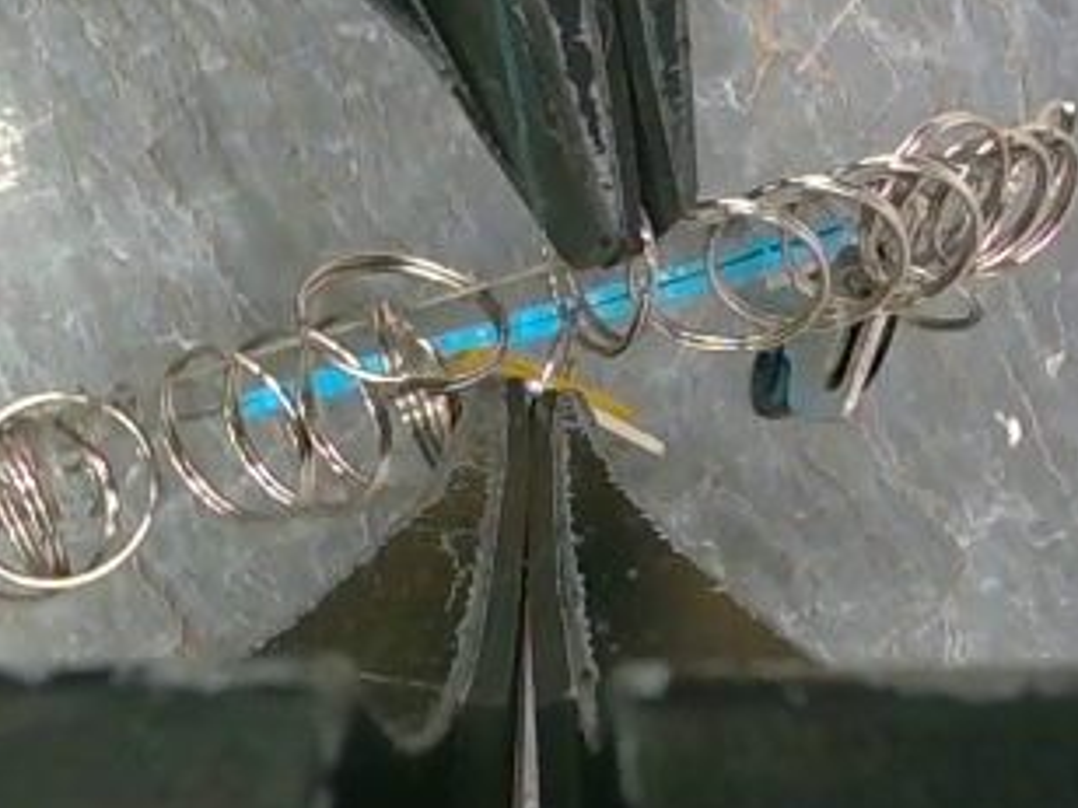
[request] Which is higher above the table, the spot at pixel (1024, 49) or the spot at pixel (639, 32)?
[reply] spot at pixel (639, 32)
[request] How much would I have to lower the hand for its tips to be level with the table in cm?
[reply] 20
